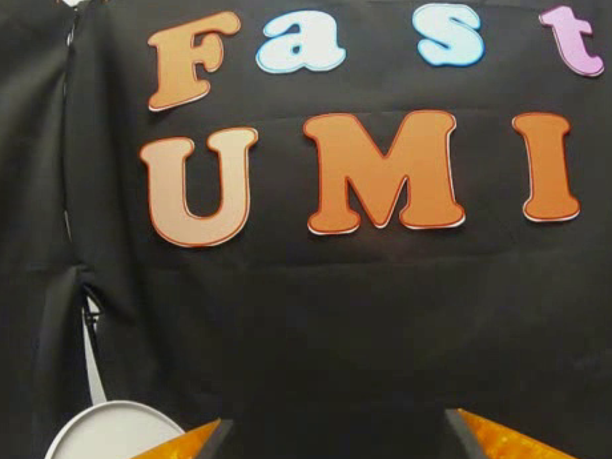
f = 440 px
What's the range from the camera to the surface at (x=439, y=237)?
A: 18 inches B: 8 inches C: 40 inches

C

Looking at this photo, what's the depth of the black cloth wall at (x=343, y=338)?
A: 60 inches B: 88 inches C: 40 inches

C

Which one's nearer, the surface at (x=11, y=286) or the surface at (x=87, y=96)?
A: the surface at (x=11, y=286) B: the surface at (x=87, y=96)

A

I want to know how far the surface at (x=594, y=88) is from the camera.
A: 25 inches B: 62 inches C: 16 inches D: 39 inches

D

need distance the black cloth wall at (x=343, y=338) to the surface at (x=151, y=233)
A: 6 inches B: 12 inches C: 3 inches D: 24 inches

D

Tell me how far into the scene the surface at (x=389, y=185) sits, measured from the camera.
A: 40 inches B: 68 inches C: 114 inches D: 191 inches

A

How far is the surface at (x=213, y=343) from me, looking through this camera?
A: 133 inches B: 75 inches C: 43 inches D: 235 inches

C

